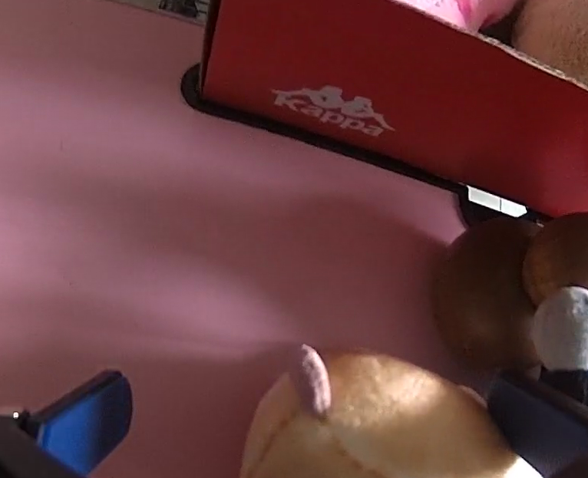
- which nearer point (158, 331) or point (449, 74): Point (449, 74)
- point (540, 148)/point (137, 165) farther from lens: Point (137, 165)
- point (67, 57) depth: 8.0 inches
- distance between point (158, 331) and point (170, 44): 4.5 inches
- depth reading for point (170, 44): 8.5 inches
